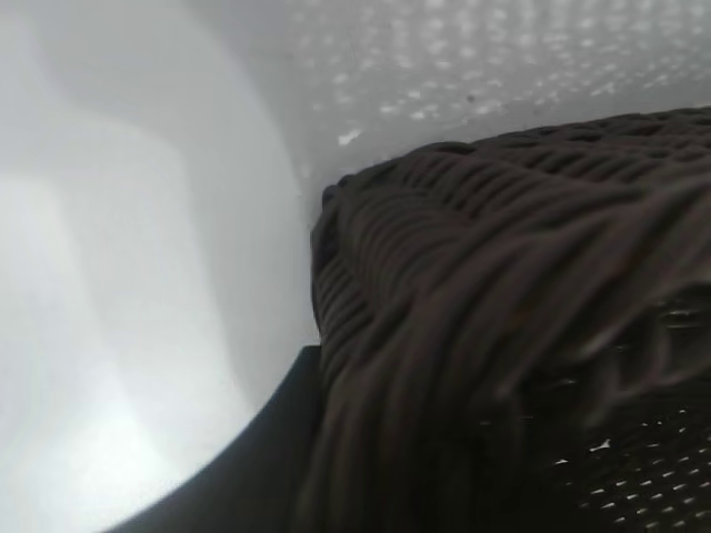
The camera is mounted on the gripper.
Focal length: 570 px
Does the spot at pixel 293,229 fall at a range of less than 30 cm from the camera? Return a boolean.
True
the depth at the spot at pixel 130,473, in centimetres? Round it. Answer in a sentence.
In this image, the depth of the spot at pixel 130,473 is roughly 18 cm.
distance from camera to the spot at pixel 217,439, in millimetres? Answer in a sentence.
The range from the camera to the spot at pixel 217,439 is 186 mm.
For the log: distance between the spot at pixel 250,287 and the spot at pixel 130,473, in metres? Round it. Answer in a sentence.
distance from the spot at pixel 250,287 to the spot at pixel 130,473 is roughly 0.07 m
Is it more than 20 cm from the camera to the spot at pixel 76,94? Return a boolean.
False
